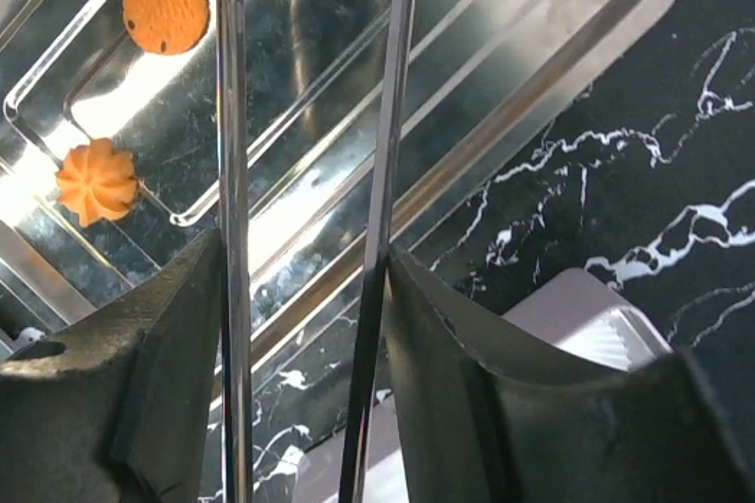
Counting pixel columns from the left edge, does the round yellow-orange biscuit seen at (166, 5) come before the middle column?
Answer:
yes
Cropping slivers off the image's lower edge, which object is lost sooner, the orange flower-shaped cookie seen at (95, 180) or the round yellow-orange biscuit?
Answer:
the orange flower-shaped cookie
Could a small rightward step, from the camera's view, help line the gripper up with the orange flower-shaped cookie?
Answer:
no
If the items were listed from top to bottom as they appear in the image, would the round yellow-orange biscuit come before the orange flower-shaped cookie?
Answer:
yes
